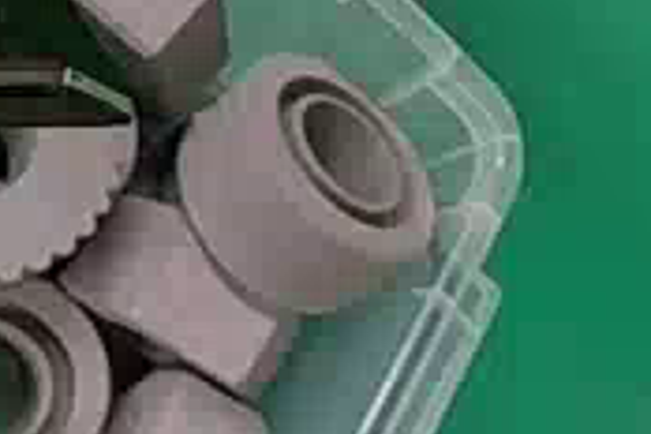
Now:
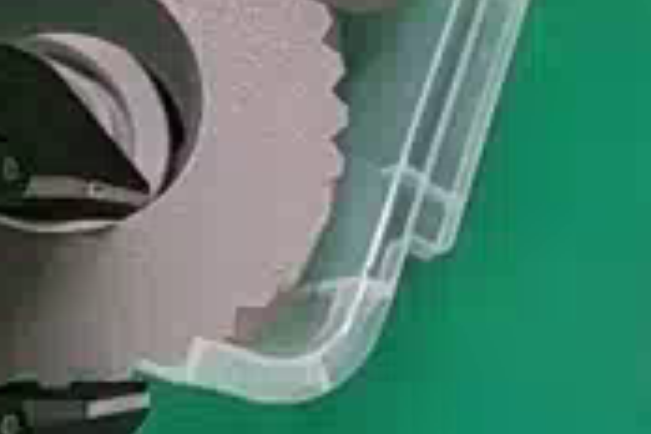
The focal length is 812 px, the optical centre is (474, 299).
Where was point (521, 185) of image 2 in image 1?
out of view
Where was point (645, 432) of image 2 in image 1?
out of view
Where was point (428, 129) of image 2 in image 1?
out of view
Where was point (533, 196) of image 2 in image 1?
out of view
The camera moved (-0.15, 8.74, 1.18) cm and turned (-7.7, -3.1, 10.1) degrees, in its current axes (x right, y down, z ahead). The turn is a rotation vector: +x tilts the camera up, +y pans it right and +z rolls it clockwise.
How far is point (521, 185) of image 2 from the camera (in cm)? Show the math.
In image 1: out of view, so can't triangulate
Depth ≈ 49.0 cm
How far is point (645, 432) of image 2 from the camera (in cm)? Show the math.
In image 1: out of view, so can't triangulate
Depth ≈ 52.9 cm
